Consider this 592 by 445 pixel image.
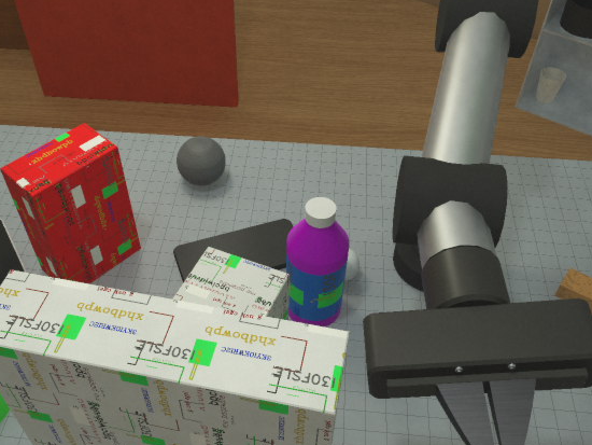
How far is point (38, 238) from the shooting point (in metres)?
0.694

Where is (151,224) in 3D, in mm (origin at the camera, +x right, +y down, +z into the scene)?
(-186, 3, 821)

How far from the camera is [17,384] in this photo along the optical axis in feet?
1.258

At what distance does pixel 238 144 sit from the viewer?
3.072 ft

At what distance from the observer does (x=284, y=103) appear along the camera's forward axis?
8.047 ft

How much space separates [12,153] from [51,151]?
0.288m

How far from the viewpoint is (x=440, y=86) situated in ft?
1.965

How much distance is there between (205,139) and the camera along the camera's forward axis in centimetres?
84.2

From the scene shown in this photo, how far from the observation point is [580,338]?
0.431 metres

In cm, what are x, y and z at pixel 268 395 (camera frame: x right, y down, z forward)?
(-1.4, 9.1, 33.6)

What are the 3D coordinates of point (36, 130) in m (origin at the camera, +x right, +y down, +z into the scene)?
(-0.387, -0.136, 0.948)

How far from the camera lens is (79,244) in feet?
2.308

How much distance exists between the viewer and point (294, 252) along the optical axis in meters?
0.645
